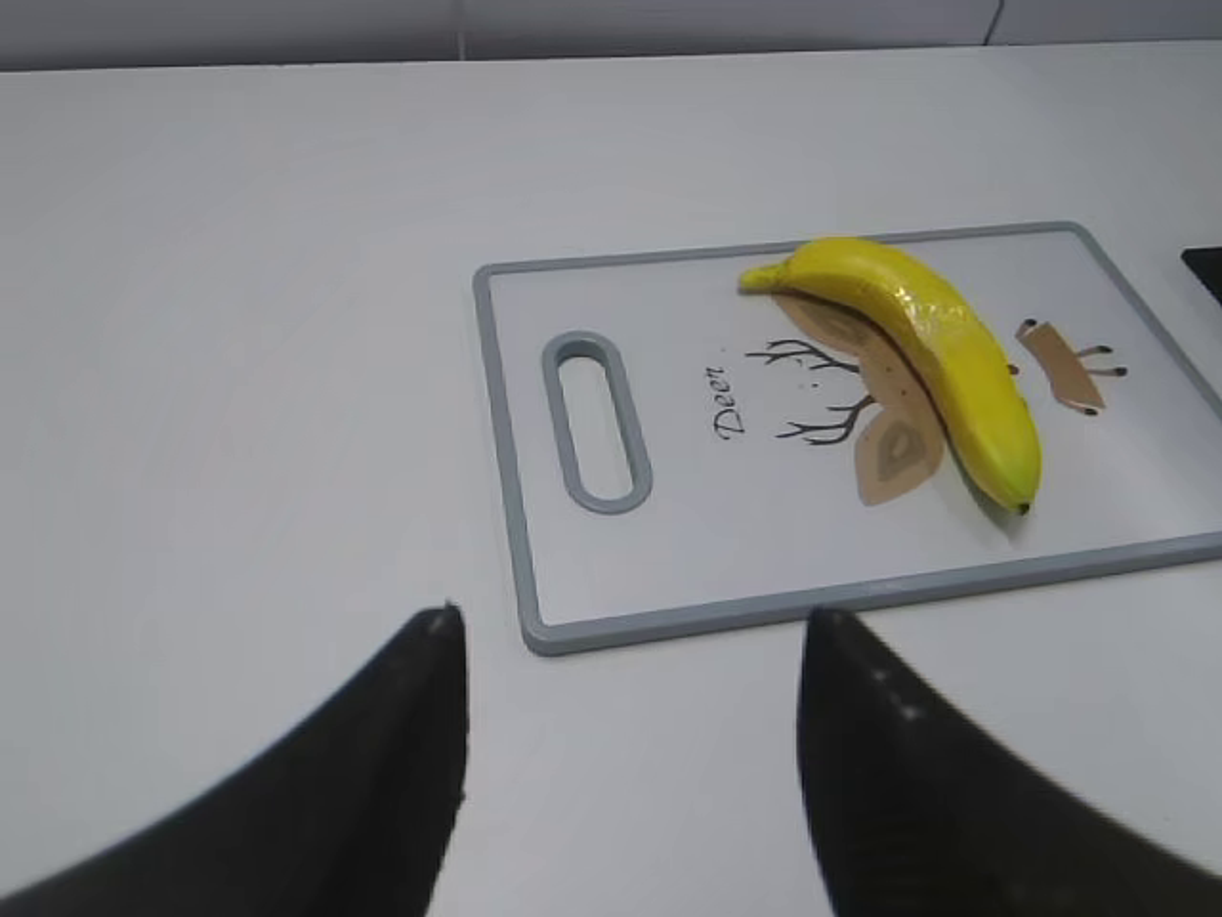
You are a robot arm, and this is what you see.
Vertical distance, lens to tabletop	347 mm
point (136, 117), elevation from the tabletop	0 mm
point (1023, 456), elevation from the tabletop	34 mm
